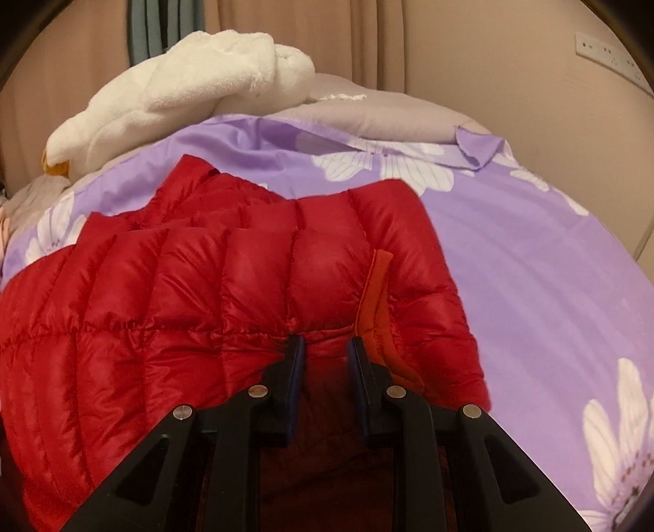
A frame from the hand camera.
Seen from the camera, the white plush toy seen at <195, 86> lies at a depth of 23.9 cm.
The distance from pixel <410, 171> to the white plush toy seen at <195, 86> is 31.4 cm.
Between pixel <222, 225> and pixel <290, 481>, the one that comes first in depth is pixel <290, 481>.
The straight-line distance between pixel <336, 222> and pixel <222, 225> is 6.8 cm.
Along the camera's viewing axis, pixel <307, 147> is 26.9 cm out.
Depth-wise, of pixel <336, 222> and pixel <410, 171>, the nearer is pixel <336, 222>.
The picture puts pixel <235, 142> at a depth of 25.2 cm.
